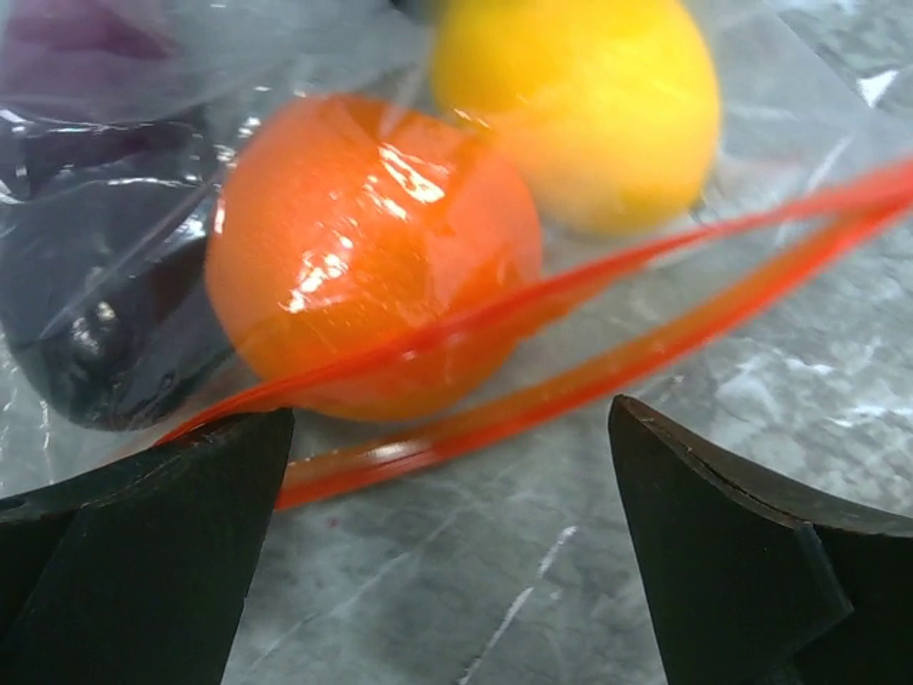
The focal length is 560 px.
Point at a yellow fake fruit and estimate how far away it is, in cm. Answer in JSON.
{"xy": [594, 92], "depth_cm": 14.6}
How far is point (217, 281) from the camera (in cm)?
12.9
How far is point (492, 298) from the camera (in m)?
0.13
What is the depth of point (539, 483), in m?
0.17
